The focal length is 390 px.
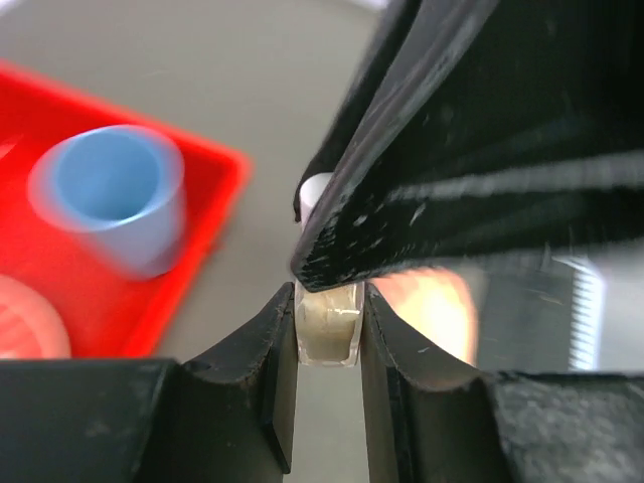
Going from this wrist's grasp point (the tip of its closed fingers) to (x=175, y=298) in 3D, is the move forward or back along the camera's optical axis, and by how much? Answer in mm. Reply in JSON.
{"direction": "forward", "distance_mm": 158}

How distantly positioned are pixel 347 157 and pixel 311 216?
1.9 cm

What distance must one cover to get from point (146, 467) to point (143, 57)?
1.955 feet

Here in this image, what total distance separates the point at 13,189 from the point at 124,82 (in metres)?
0.187

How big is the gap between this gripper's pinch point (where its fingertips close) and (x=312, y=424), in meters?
0.247

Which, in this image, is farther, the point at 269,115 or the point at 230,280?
the point at 269,115

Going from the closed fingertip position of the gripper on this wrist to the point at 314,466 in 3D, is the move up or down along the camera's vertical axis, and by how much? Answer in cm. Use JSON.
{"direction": "down", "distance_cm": 17.3}

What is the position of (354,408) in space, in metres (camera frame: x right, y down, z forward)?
(0.025, 0.153, 0.361)

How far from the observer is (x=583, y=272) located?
46.2 cm

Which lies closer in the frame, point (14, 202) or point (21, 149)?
point (14, 202)

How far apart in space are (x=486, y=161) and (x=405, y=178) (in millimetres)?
16

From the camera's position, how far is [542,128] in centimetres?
7.1

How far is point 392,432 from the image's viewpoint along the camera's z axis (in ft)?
0.205

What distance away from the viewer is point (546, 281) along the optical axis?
44.7 centimetres

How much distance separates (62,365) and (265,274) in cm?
37.3

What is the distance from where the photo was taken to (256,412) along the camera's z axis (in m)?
0.063

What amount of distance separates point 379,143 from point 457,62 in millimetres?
18

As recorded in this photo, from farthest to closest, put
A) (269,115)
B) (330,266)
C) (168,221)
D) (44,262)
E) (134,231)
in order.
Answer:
(269,115) → (44,262) → (168,221) → (134,231) → (330,266)

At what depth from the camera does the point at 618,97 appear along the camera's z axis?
0.215ft

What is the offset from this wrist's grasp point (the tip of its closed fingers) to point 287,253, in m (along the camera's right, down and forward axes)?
(-0.044, -0.008, 0.271)

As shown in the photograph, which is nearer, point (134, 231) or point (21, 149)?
point (134, 231)

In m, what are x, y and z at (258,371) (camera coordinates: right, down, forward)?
(-0.013, 0.024, 0.072)

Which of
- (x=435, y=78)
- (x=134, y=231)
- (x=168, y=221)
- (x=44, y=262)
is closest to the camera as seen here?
(x=435, y=78)

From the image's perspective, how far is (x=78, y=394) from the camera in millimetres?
33

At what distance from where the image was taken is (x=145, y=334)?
28.7 cm

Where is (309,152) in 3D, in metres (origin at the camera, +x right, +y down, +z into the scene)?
(-0.022, -0.111, 0.486)

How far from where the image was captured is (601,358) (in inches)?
16.33
